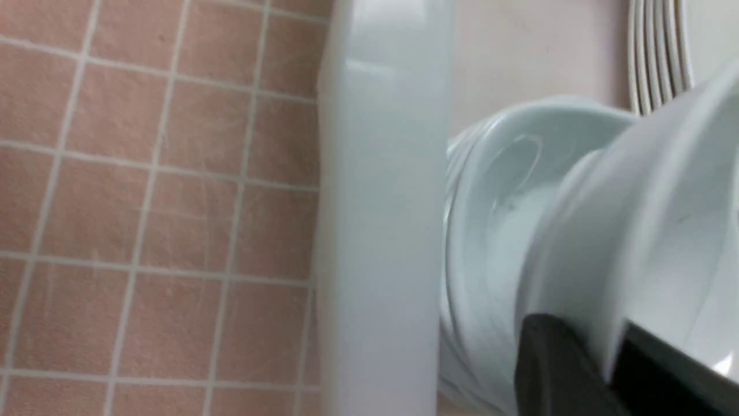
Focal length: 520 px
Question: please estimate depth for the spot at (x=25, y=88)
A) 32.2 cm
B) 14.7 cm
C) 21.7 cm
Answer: C)

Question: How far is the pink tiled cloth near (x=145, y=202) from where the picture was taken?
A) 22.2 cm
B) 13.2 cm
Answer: A)

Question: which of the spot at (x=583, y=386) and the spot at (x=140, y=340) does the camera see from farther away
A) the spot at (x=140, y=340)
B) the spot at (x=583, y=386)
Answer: A)

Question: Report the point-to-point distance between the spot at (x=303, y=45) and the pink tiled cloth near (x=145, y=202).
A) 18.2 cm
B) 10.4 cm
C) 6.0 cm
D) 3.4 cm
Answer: B)

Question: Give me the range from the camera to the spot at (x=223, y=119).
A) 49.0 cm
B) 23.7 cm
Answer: B)

